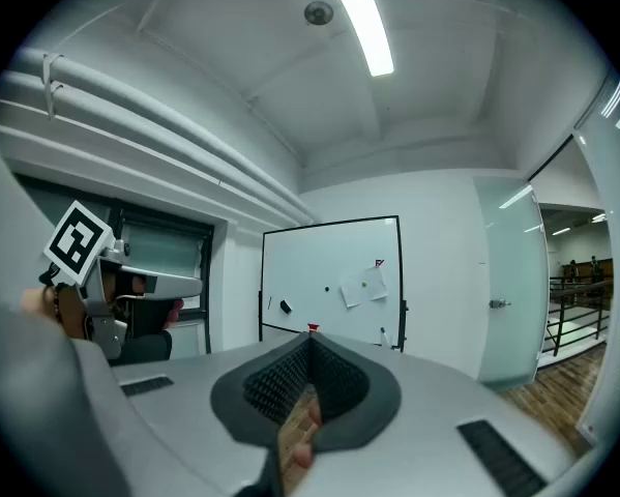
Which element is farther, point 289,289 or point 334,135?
point 334,135

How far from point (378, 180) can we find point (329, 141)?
112.5 centimetres

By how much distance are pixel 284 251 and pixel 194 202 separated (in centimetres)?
88.3

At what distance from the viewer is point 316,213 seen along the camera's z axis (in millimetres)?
1918

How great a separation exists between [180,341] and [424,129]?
13.082 feet

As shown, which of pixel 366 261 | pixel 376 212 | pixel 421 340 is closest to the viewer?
pixel 366 261

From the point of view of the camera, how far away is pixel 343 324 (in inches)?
41.53

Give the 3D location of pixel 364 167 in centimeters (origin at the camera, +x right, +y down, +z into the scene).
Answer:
(77.4, -115.4, 201.6)

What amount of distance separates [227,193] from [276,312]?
3.946 feet

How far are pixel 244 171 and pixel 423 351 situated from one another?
2.322m

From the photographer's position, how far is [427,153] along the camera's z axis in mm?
1620

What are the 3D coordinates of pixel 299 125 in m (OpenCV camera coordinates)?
(-0.149, -1.791, 1.954)

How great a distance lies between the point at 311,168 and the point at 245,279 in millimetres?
2014

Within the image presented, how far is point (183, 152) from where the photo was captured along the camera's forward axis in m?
0.736

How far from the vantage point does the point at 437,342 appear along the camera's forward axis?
1.189 meters

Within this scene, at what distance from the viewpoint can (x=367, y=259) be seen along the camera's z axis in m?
1.057

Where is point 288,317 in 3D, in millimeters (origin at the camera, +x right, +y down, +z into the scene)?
(-187, 592, 1268)

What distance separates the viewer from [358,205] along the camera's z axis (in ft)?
6.194

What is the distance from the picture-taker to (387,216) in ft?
3.415

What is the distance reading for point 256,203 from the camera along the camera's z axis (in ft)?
5.160

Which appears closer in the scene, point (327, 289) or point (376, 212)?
point (327, 289)

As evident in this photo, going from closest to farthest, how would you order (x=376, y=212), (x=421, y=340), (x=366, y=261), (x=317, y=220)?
(x=366, y=261) < (x=421, y=340) < (x=376, y=212) < (x=317, y=220)

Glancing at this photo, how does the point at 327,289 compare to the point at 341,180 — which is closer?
the point at 327,289
